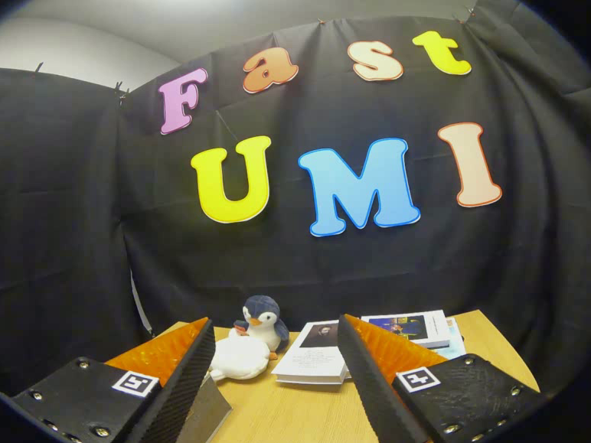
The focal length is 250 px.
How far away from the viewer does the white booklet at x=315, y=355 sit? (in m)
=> 0.511
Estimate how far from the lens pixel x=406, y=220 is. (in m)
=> 0.727
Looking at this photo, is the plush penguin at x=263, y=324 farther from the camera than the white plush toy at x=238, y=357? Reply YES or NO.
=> YES
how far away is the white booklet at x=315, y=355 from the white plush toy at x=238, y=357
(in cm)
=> 18.3
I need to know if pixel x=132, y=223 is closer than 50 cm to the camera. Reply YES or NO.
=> NO
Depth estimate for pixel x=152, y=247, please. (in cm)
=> 100.2
